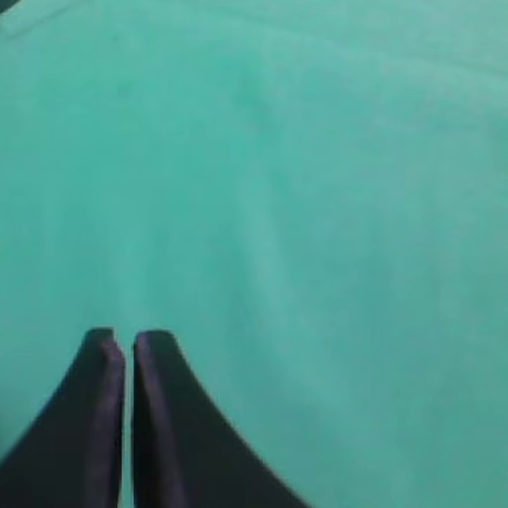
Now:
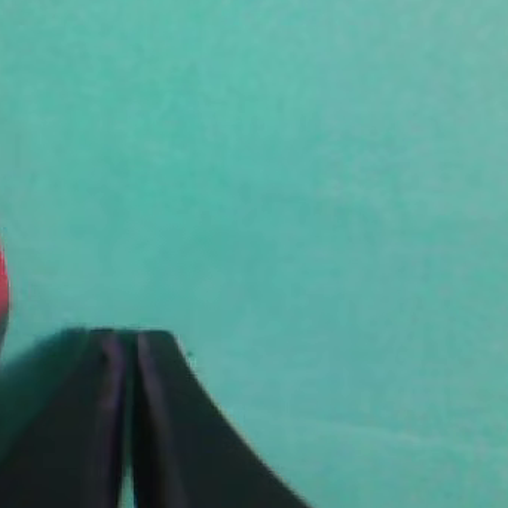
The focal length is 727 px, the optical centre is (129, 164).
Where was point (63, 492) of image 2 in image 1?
on the gripper
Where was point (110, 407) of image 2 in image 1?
on the gripper
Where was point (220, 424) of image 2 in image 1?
on the gripper
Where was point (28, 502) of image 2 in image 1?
on the gripper
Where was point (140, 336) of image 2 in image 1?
on the gripper
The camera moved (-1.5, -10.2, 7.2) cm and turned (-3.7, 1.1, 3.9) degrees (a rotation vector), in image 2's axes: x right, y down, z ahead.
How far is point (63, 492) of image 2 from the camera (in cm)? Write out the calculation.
In image 1: it moves with the camera, so can't triangulate
Estimated depth ~ 7.1 cm
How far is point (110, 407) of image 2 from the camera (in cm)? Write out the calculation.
In image 1: it moves with the camera, so can't triangulate
Estimated depth ~ 8.9 cm
